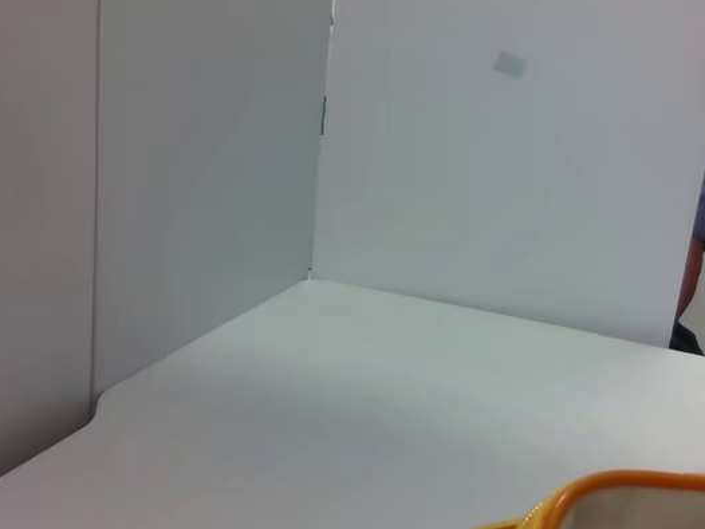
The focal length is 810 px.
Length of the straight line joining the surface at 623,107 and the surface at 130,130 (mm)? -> Just about 499 millimeters.
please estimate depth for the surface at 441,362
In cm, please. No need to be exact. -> I'd estimate 75 centimeters.
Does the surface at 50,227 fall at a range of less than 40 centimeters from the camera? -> no
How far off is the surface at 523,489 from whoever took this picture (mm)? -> 540 millimeters, roughly.
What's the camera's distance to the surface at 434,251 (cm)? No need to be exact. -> The depth is 93 centimeters.
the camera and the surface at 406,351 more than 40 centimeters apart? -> yes
